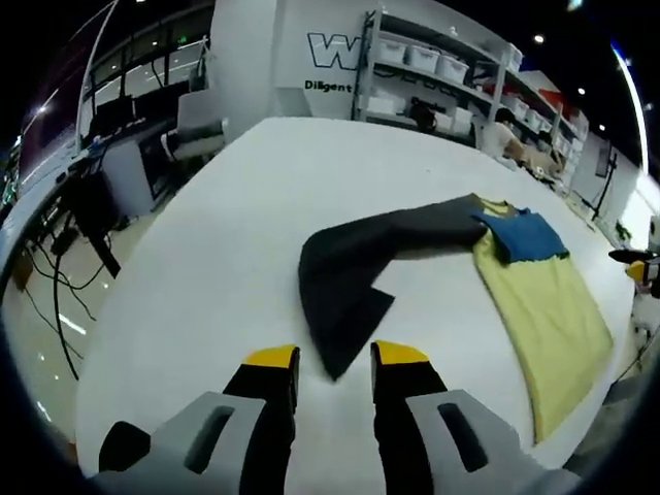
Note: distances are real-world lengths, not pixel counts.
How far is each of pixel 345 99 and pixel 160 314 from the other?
104.69 inches

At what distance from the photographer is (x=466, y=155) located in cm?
74.4

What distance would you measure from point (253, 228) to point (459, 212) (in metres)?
0.290

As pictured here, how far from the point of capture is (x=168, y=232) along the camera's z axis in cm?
21.7

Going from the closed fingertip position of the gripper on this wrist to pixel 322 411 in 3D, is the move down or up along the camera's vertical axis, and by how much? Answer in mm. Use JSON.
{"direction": "down", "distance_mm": 53}

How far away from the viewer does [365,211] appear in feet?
0.930

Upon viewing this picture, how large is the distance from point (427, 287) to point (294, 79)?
2.588 metres

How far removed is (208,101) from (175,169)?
0.700 metres

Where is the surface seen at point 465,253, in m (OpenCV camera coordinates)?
(0.165, 0.007, 0.241)

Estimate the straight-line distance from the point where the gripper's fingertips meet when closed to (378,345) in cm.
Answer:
3.7

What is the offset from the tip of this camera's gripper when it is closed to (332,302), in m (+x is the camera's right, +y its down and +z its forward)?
(0.001, -0.008, 0.040)

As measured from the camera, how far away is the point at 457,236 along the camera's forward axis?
23.1cm

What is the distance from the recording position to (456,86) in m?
1.478

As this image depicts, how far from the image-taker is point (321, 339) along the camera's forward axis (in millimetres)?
140

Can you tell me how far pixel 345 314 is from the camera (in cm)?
16.0

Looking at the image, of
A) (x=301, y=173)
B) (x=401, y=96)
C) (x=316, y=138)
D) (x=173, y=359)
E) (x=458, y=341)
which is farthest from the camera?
(x=401, y=96)

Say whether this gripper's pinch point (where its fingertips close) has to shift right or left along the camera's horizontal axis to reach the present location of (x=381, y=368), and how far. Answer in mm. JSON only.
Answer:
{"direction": "right", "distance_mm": 22}

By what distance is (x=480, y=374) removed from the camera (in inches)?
5.01

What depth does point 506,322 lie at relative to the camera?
0.162m

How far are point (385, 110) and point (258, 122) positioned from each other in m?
1.270

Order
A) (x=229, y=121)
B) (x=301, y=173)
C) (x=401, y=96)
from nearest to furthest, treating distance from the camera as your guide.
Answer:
(x=301, y=173)
(x=229, y=121)
(x=401, y=96)

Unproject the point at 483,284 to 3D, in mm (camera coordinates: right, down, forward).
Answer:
(167, 41, 204)

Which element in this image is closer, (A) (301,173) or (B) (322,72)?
(A) (301,173)

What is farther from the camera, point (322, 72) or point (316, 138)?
point (322, 72)

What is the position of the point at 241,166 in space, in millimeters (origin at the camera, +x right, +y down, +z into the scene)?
(-177, -154, 371)

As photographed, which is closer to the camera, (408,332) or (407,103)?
(408,332)

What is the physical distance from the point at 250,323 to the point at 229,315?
0.019m
